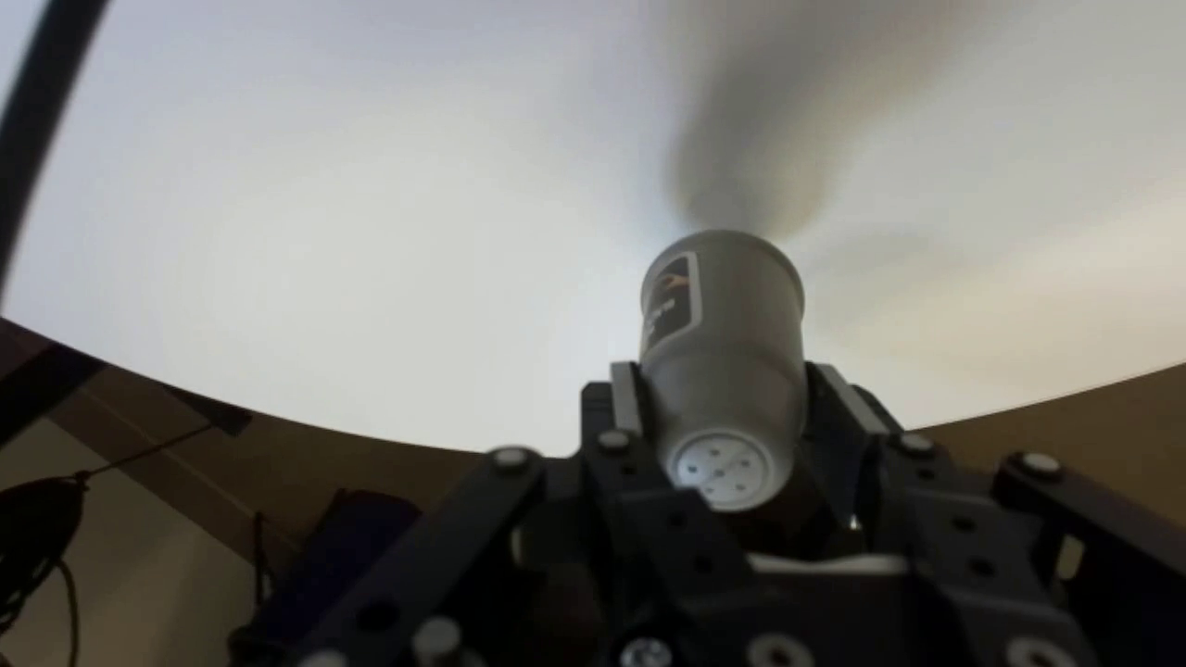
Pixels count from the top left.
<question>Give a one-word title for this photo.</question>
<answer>Grasp</answer>
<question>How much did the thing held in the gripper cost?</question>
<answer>Can't tell from the photo.</answer>
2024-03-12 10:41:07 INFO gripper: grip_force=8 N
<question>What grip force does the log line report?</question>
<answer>8 N</answer>
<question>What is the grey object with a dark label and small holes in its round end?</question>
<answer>It looks like a salt or pepper shaker.</answer>
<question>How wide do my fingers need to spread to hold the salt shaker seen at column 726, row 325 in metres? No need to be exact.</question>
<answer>0.04 m</answer>
